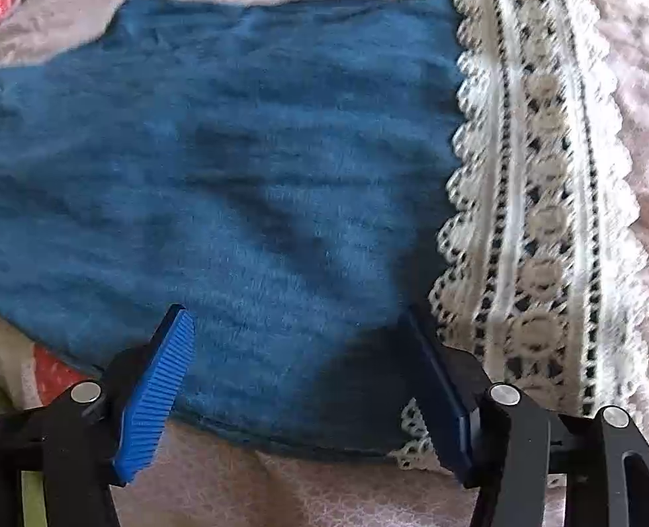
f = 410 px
1. How much larger is the depth of the spot at pixel (574, 5) than that of the spot at pixel (151, 410)? (Unit: cm) A rough figure will do. Number only.
5
2. What's the z-distance of the spot at pixel (360, 284) from the camera? (Unit: cm) A rough figure will do. Number only.
13
3. What's the 3D distance the spot at pixel (360, 284) to the spot at pixel (407, 153)? (Unit: cm) A rough figure will do. Number only.
5
4. how far away is the spot at pixel (589, 30) from the camera in this shot
(Unit: cm) A rough figure will do. Number only.
13
5. Camera distance of the spot at pixel (350, 75)? (Unit: cm) A rough figure will do. Number only.
16
